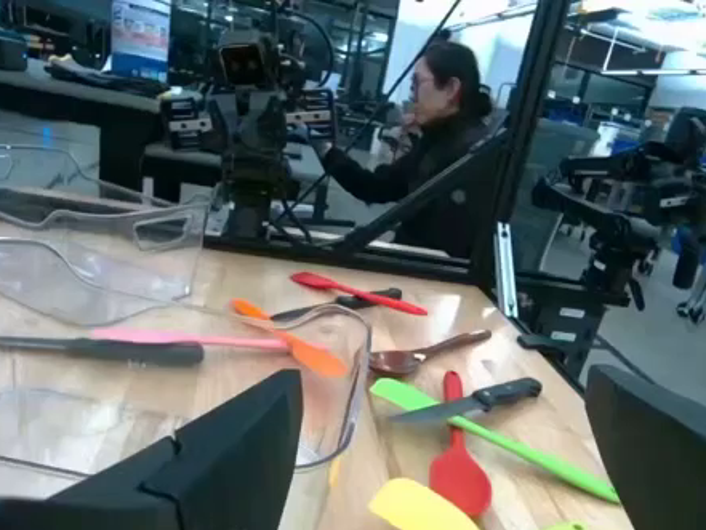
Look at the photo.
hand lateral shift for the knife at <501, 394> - Right by 8.5 cm.
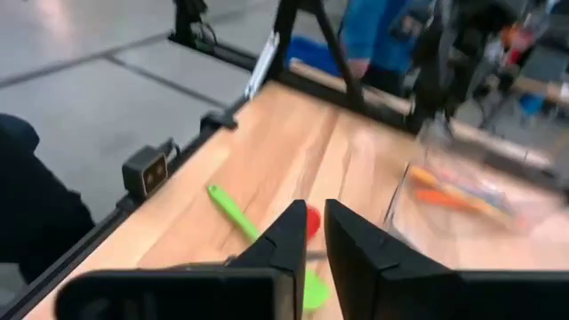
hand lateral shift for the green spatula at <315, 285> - Right by 2.1 cm.
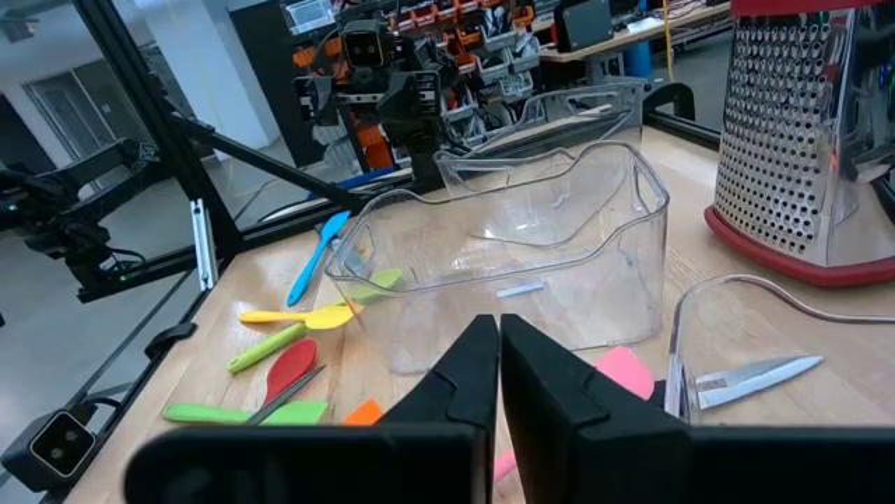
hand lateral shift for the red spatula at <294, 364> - Left by 15.5 cm.
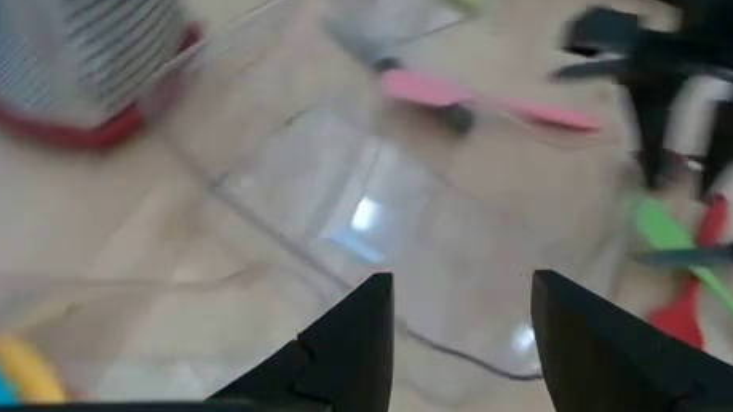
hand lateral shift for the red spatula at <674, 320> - Right by 17.3 cm.
